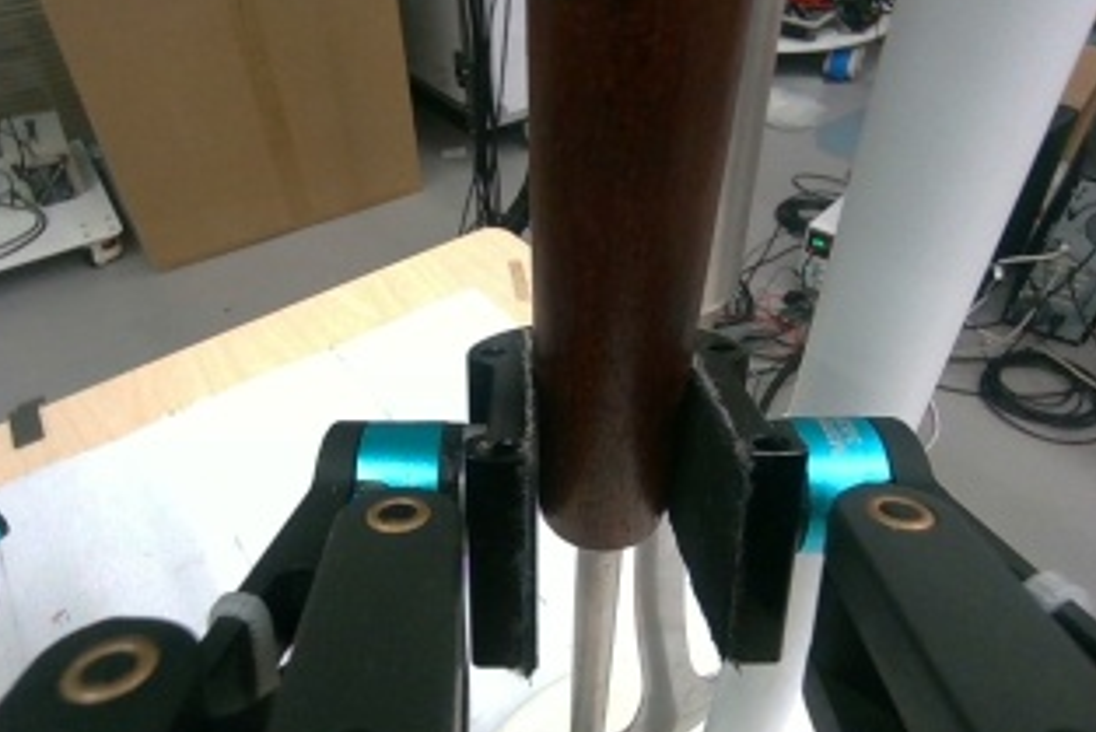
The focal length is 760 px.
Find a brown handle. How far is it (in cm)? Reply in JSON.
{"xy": [639, 5], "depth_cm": 6.3}
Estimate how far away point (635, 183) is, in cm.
7.3
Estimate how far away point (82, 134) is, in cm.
221.8
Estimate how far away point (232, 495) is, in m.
0.496
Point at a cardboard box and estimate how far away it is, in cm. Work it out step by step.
Location: (229, 40)
Opposite edges: (85, 108), (405, 65)
Size in pixels = √((405 − 85)² + (108 − 65)²) = 323 px
Real size ≈ 72.8 cm
Depth = focal length × real size / size in pixels = 760 × 72.8 / 323 = 171.3 cm
